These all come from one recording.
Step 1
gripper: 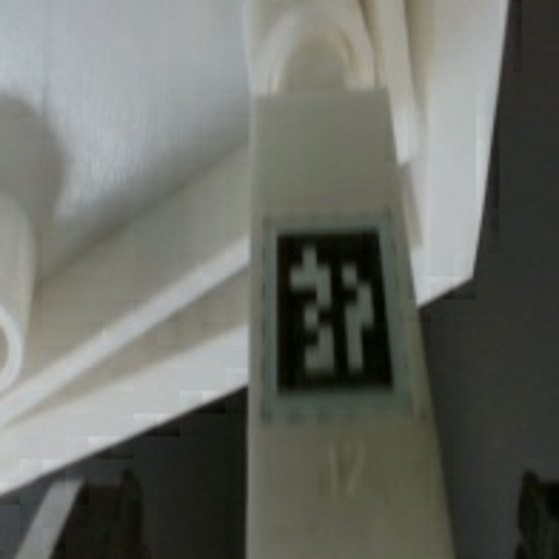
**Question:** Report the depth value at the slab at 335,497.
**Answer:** 0.070 meters

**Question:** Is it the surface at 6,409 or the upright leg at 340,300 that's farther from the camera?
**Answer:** the surface at 6,409

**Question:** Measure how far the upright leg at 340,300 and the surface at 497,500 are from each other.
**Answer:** 0.305 meters

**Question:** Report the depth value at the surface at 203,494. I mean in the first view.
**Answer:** 0.263 meters

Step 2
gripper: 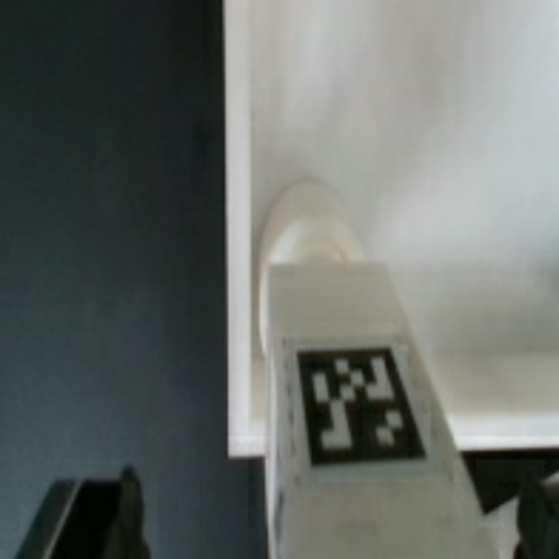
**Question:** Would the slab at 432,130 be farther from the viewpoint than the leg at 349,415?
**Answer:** yep

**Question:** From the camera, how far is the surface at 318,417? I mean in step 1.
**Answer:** 0.075 meters

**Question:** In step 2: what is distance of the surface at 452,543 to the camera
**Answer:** 0.061 meters

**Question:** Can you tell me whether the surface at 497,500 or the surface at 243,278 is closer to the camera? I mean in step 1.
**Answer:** the surface at 243,278

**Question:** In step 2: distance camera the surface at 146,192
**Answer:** 0.152 meters

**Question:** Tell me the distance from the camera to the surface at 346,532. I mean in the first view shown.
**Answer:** 0.069 meters

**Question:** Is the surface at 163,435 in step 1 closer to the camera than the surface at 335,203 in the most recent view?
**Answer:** nope

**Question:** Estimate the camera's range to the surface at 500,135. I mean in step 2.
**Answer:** 0.150 meters

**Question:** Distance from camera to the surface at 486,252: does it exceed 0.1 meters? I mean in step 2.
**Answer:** yep

